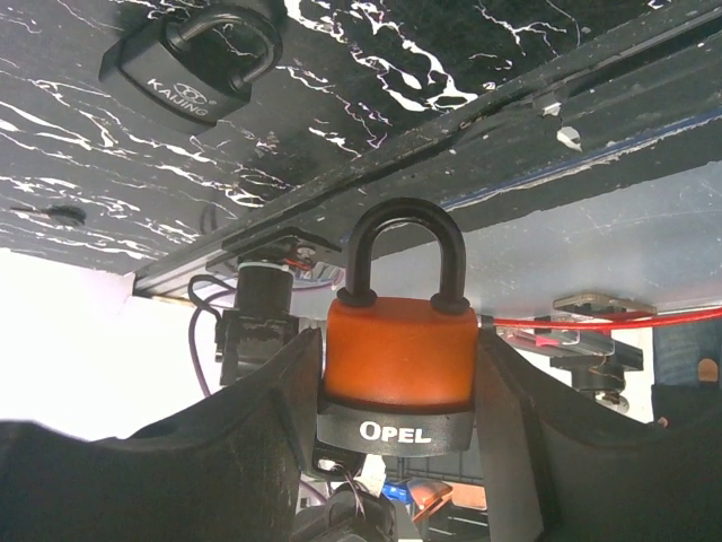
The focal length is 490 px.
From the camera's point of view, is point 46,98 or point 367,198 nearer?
point 46,98

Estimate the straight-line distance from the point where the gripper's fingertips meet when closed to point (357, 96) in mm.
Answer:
180

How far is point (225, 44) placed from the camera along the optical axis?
9.88 inches

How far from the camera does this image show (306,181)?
39.1cm

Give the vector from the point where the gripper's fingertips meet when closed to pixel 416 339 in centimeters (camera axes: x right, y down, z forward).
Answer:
(0.9, -0.1, -1.8)

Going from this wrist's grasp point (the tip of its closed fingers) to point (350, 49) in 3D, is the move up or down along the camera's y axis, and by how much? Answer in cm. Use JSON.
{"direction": "up", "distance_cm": 13.0}

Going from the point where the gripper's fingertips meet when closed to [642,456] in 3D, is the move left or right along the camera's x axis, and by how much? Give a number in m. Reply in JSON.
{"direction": "right", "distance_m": 0.020}

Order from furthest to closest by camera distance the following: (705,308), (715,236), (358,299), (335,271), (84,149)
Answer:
1. (705,308)
2. (335,271)
3. (715,236)
4. (84,149)
5. (358,299)

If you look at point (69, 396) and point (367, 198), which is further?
point (69, 396)

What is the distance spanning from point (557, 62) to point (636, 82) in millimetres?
51

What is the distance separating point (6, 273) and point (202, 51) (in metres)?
0.606

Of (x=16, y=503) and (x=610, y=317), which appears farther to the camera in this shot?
(x=610, y=317)

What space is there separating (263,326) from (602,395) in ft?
2.587

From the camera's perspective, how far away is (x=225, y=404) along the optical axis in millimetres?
90

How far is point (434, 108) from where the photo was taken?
0.941 ft

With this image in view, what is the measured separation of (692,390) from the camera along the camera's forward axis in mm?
942

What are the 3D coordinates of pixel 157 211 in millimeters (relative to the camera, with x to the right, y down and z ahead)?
(-189, -55, 475)

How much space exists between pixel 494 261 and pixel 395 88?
309 millimetres

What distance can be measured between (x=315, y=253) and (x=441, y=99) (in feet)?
0.969

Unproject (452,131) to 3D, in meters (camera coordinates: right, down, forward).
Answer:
(0.059, -0.090, 0.311)

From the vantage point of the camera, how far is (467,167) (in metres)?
0.354

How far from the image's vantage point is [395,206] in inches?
5.36

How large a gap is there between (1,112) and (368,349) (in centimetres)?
32.9

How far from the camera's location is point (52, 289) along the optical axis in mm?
722

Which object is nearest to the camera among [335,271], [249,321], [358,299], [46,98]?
[358,299]

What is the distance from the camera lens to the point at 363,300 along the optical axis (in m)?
0.141

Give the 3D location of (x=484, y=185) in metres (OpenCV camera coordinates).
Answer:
(0.096, -0.066, 0.374)
